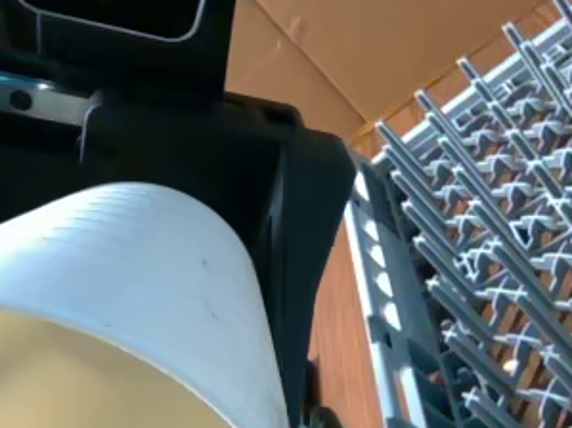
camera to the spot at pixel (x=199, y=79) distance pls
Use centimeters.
17.0
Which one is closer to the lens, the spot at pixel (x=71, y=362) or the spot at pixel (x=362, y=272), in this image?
spot at pixel (x=71, y=362)
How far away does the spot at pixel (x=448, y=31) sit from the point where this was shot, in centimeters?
81.7
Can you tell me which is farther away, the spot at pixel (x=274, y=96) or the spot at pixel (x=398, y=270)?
spot at pixel (x=274, y=96)
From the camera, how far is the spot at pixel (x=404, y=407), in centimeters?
42.2
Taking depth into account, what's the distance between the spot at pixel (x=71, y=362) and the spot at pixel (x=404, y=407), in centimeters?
34.2
